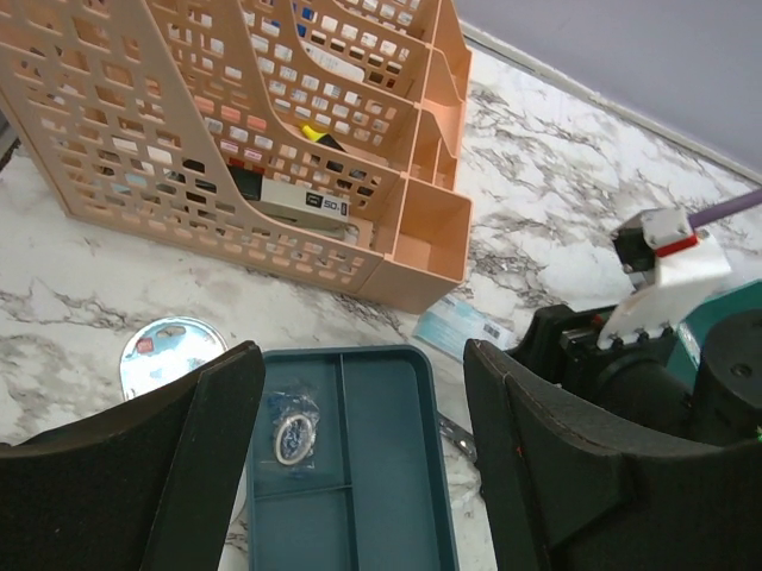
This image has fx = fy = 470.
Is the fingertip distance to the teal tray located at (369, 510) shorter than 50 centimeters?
yes
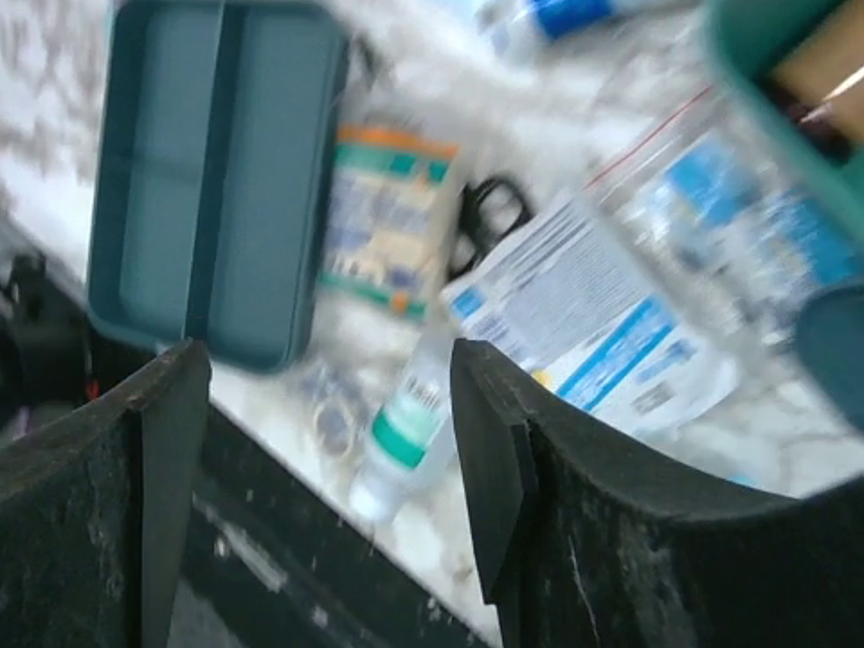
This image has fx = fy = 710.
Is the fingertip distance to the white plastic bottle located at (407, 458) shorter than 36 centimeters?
yes
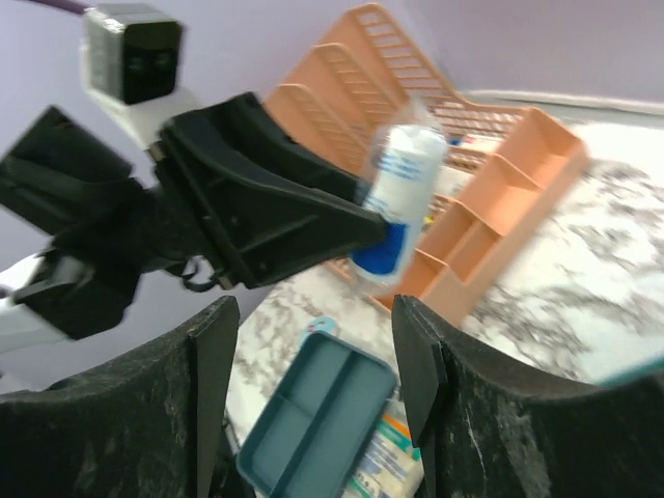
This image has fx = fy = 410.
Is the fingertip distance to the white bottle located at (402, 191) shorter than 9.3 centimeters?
yes
